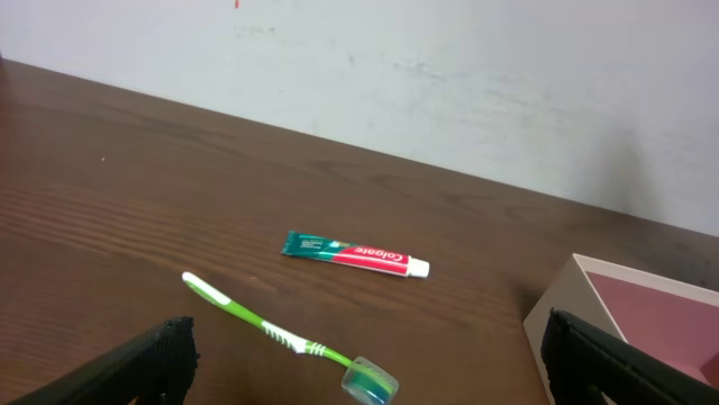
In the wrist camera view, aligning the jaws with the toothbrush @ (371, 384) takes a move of 7 millimetres to the right and 151 millimetres down.
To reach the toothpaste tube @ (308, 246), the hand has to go left.
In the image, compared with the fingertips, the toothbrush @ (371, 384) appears lower.
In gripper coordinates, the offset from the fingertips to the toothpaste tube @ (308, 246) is 53 millimetres to the left, 125 millimetres down and 234 millimetres forward.
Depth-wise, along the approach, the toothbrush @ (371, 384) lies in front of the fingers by 100 millimetres.
